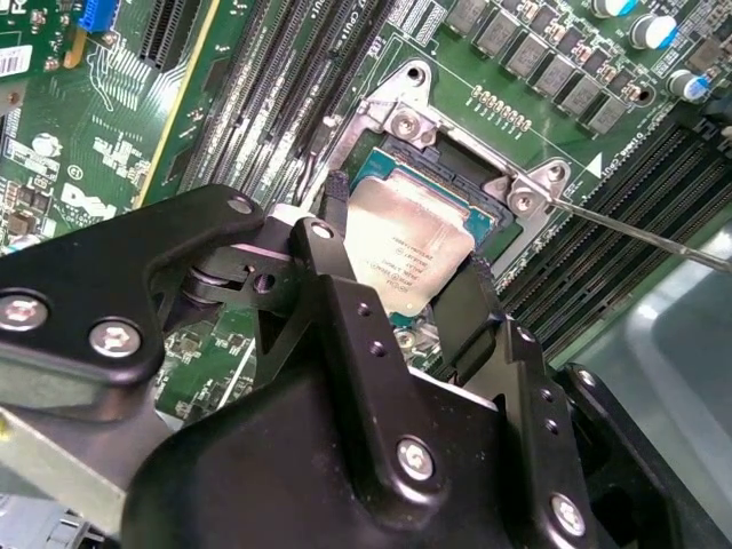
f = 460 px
**Give the depth of the point at (628,397) relative to the camera. [millimetres] No need to be exact. Format: JSON**
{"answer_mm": 161}

**For the log: distance between the point at (628,397) and the point at (302,340) (millimetres)? No need to be exact. Format: JSON**
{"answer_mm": 132}

**The point at (302,340) or the point at (450,342): which one is nearer the camera? Format: JSON**
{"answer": "point at (302,340)"}

**Next, the distance between the point at (450,342) and the point at (470,72). [millimetres] No need to be exact. Format: JSON**
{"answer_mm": 81}

**How far is the point at (25,143) to the point at (653,526) (millimetres)? No need to be exact. Format: JSON**
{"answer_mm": 201}

**Let me know the depth of the point at (470,72). [millimetres] No need to be exact. Format: JSON**
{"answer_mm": 134}

**Along the viewing direction, how far away is the point at (256,240) (millimetres)? No need to be exact. Format: JSON**
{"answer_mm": 105}

**For this image, is the camera closer to the point at (653,526) or not, when compared with the point at (25,143)? Format: JSON**
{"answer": true}

